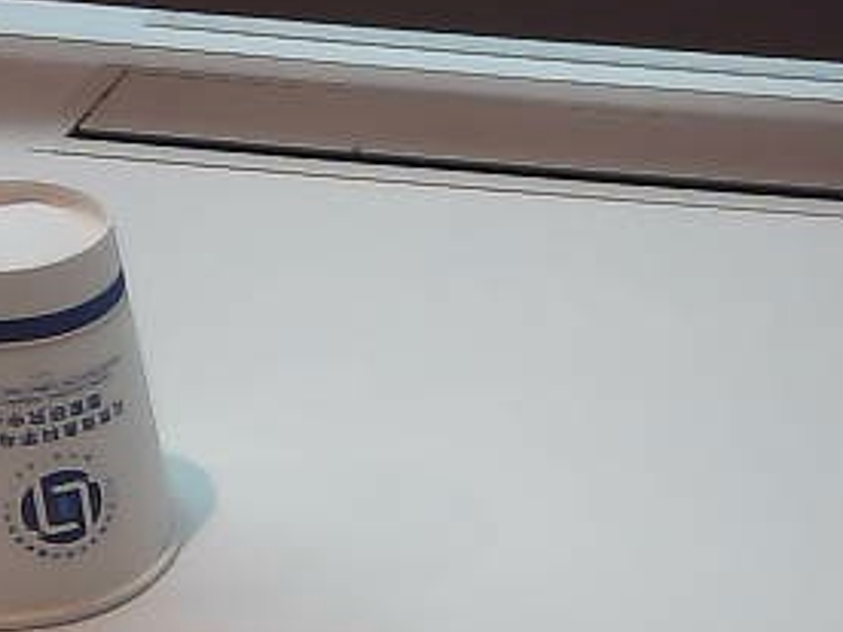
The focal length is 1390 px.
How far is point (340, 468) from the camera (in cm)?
39.4
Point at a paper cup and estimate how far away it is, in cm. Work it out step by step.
Location: (22, 450)
Edge pixels: (0, 182), (39, 623)
Size in the image = sqrt((39 - 0)**2 + (623 - 182)**2) = 443 px
True size ~ 10.4 cm
Distance from the camera = focal length * true size / size in the image = 1390 * 10.4 / 443 = 32.6 cm
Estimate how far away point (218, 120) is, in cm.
62.0
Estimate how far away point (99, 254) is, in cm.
30.5
